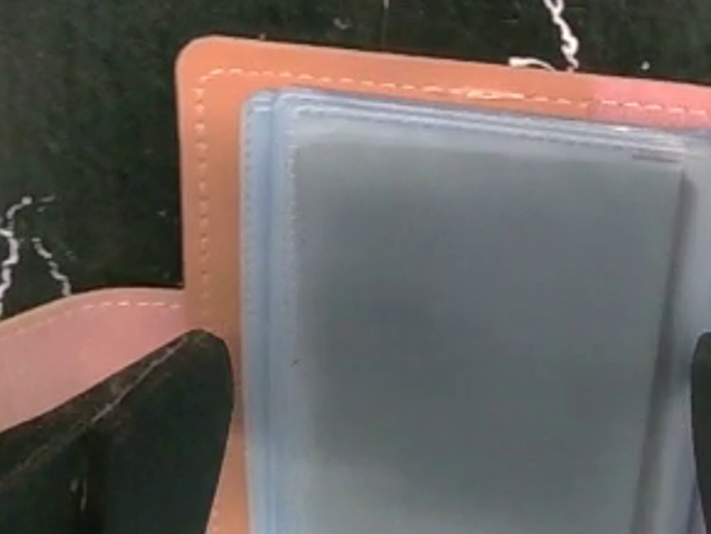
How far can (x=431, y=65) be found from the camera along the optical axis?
0.482ft

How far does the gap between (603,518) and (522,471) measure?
0.01m

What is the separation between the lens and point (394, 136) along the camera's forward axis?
0.14 meters

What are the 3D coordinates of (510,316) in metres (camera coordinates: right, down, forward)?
(0.022, 0.007, 0.151)

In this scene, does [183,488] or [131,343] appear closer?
[183,488]

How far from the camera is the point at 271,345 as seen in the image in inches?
6.49

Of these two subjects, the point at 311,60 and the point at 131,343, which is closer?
the point at 311,60

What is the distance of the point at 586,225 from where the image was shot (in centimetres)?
14.3

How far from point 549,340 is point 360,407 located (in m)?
0.03

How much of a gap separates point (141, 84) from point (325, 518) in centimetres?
7.3

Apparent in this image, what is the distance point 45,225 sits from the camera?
0.581 feet

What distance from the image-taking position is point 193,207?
0.539 feet

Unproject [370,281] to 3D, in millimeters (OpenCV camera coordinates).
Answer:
(3, 2, 155)

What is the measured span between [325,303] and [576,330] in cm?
3.7

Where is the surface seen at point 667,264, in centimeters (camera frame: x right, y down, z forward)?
(4.3, 0.0, 14.2)

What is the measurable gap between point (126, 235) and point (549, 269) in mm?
68

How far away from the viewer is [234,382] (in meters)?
0.17

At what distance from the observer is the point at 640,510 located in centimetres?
15.9

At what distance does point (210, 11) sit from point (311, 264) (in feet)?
0.13

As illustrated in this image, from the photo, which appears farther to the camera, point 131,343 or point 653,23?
point 131,343

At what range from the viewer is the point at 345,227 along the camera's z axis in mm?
152
